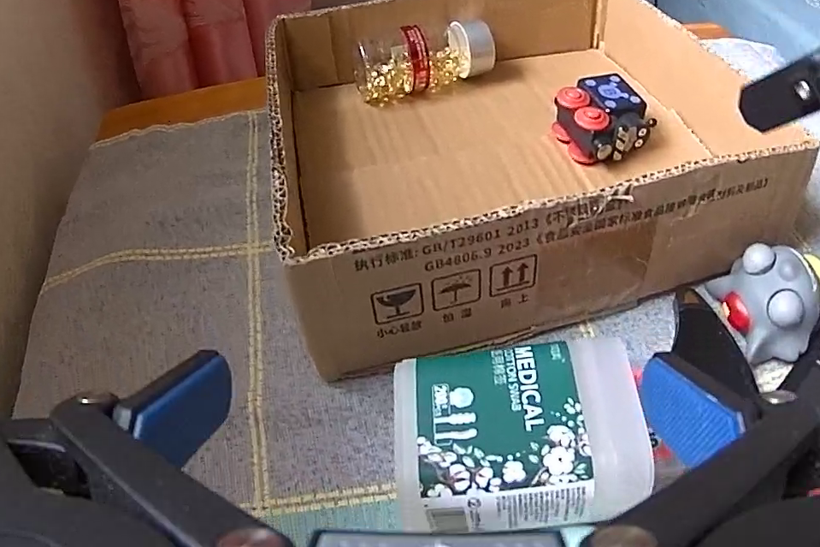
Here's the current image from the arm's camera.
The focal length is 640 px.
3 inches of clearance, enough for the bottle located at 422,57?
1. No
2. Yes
2.

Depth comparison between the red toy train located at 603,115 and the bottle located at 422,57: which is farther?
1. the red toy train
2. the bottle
2.

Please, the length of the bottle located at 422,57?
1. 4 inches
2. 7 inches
1.

